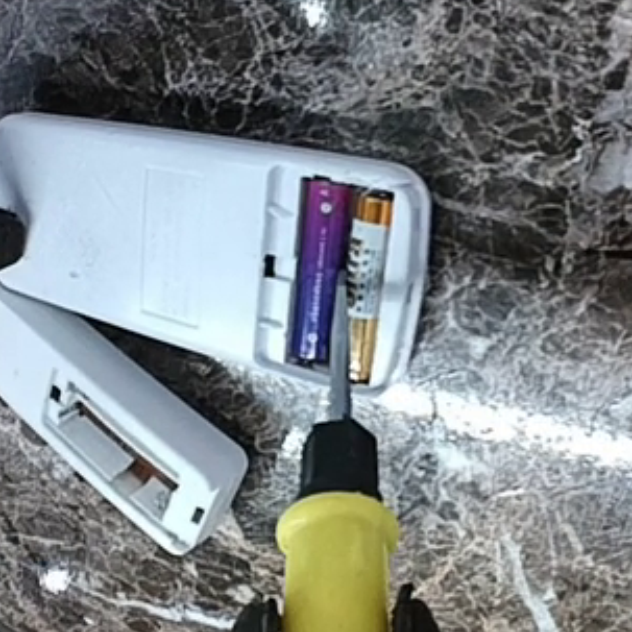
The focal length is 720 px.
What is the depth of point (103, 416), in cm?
19.9
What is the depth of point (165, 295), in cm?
17.5
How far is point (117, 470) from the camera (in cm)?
20.2
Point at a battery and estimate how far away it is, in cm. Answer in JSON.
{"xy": [326, 201], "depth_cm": 15.4}
